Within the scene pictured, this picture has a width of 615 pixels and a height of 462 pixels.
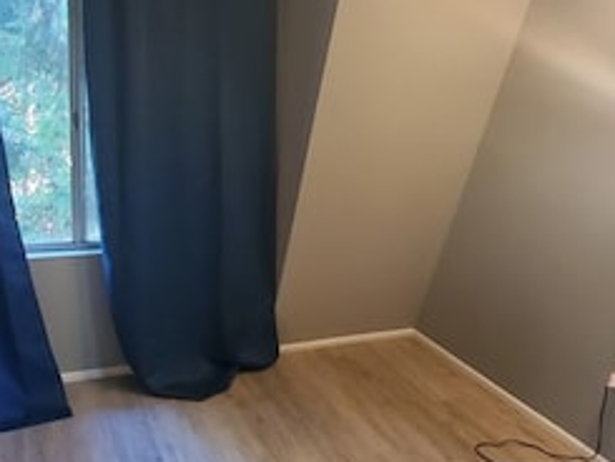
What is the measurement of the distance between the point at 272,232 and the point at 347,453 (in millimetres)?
1025

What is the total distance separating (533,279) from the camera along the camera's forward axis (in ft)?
9.35

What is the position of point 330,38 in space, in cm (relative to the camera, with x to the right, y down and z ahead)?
(8, -72, 249)

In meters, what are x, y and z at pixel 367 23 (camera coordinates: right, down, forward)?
(0.22, -0.77, 2.51)

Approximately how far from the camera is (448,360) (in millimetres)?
3374

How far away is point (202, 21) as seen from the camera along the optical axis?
8.81ft

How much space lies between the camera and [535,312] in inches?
112

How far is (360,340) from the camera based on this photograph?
11.7ft

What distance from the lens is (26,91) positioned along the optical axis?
2.63 metres

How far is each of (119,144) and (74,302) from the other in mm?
726

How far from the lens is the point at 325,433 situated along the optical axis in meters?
2.66

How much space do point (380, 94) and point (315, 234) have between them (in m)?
0.71

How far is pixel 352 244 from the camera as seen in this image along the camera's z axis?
10.5 ft

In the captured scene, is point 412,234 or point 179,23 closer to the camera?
point 179,23

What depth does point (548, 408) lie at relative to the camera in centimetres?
280

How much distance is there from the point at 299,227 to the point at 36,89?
126 centimetres

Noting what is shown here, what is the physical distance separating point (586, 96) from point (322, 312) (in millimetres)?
1553

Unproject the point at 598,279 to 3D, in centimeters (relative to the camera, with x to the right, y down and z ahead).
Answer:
(105, 17, 256)

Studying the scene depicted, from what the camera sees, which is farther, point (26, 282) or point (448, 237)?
point (448, 237)

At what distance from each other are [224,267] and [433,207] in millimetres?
1028

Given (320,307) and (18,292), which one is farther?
(320,307)
